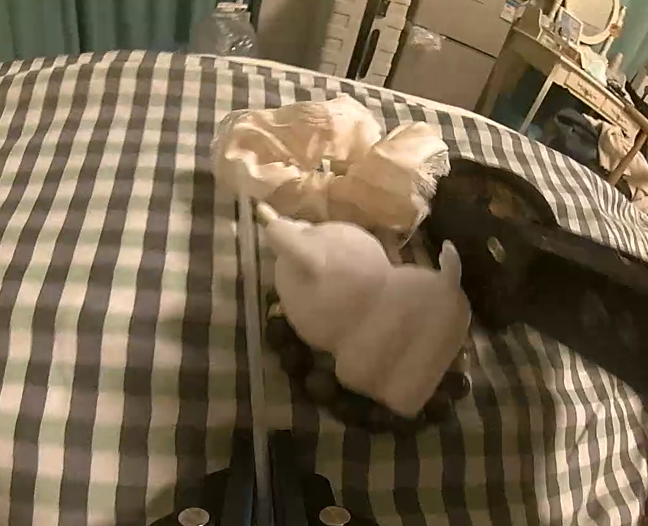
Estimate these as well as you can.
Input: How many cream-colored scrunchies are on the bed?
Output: One
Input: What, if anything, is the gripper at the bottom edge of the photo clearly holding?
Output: It isn't clear from this view that the gripper is holding anything.
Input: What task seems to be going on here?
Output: Small items on a checkered bed cover seem to be getting picked up or moved with a gripper.
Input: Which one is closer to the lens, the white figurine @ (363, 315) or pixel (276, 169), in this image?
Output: The white figurine @ (363, 315)
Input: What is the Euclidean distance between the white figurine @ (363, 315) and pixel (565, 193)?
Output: 222 mm
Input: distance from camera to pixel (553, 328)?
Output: 104 mm
